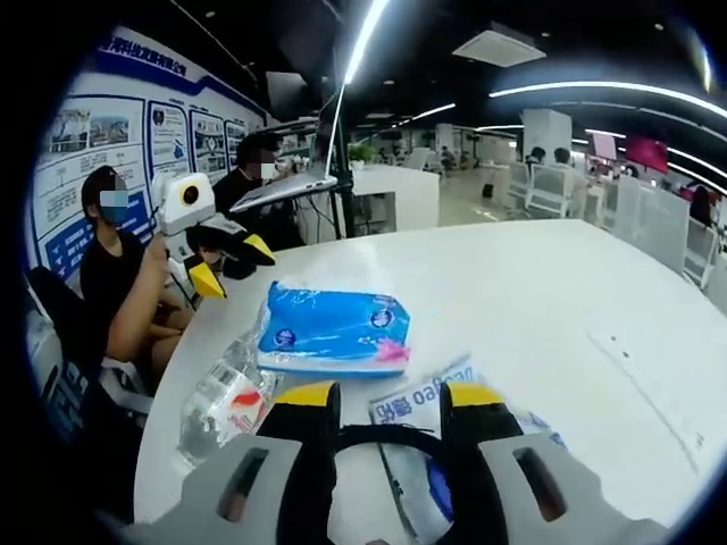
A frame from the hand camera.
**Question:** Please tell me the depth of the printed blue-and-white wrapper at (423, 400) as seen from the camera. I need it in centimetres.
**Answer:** 17.8

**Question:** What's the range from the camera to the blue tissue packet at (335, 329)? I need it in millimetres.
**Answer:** 195

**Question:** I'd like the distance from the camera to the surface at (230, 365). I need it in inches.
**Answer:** 6.7

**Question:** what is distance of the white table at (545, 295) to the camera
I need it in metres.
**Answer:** 0.324

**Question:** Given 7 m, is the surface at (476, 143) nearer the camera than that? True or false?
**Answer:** True.

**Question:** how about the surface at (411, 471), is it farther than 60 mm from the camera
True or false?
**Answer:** True.

